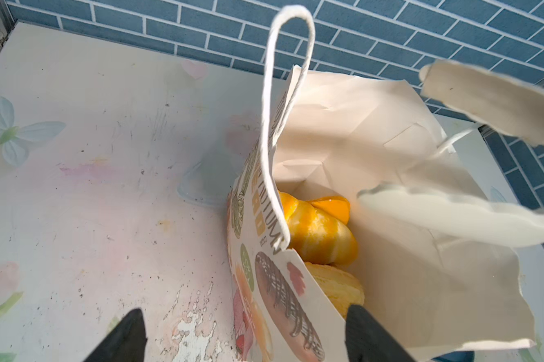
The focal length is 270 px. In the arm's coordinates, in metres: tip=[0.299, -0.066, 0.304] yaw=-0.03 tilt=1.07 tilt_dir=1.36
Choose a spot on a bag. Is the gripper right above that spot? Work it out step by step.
Bag: at (354, 132)
Spot straight below the gripper: (166, 343)
Error right in the picture: about 0.146 m
Error up in the picture: about 0.164 m
Picture right, in the arm's axes = (cos(yaw), sin(yaw)) = (cos(-0.03), sin(-0.03)) = (1.000, -0.030)
Picture up, in the arm's axes = (-sin(yaw), cos(yaw)) = (0.030, 1.000)
Move = error right * picture right + error up * picture up = 0.146 * (1.000, -0.030) + 0.164 * (0.030, 1.000) = (0.151, 0.160) m
Goal = tip + move = (0.299, -0.066) + (0.151, 0.160) = (0.450, 0.094) m
Length of the move = sqrt(0.151^2 + 0.160^2) = 0.220 m
Lined up (within 0.02 m)? 0.220 >= 0.02, so no
